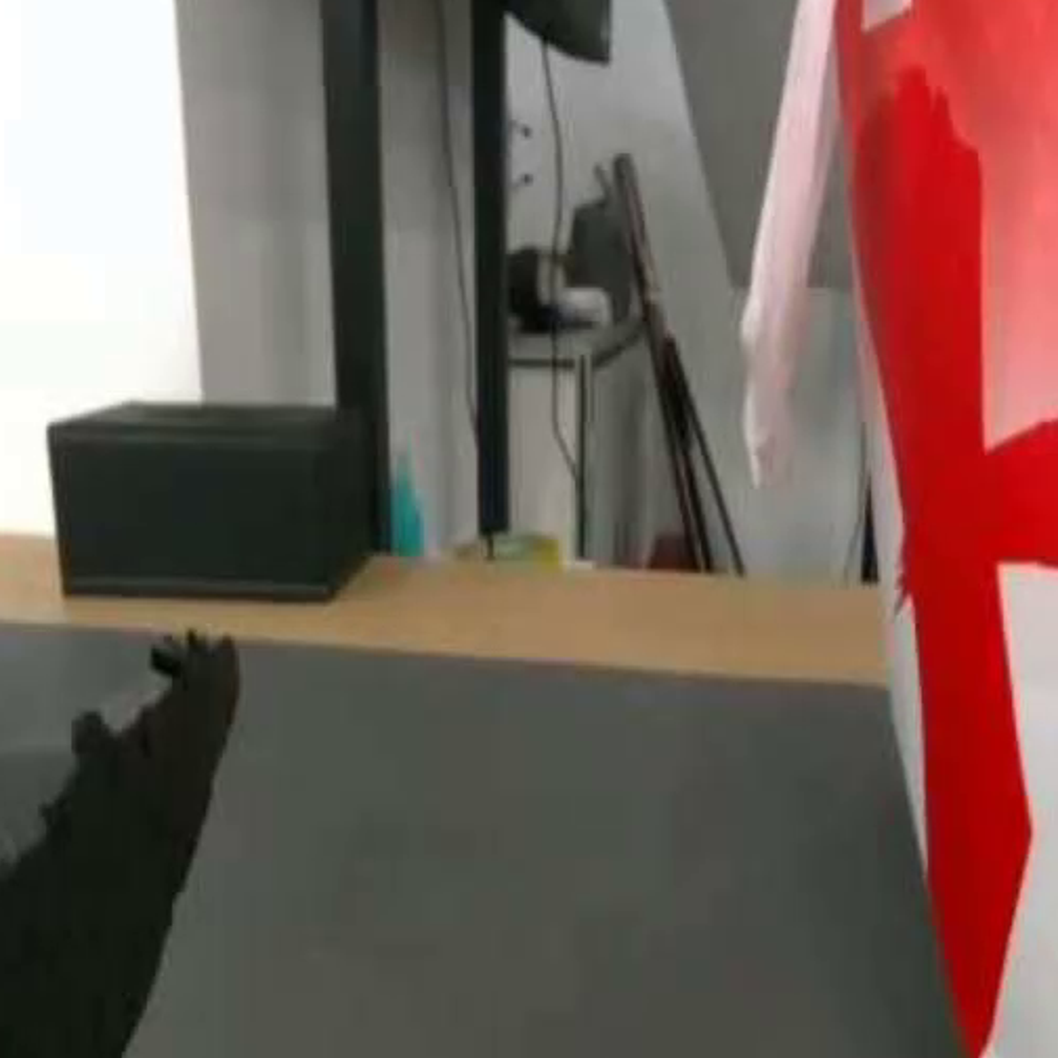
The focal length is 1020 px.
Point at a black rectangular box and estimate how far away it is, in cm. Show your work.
Position in the image: (242, 502)
Edge pixels: (56, 498), (371, 504)
Apparent size = √((371 - 56)² + (504 - 498)²) = 315 px
True size ≈ 22.7 cm
Depth = focal length · true size / apparent size = 1020 · 22.7 / 315 = 73.5 cm
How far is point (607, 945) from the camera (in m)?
0.395
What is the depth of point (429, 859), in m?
0.444
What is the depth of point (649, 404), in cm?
303.5
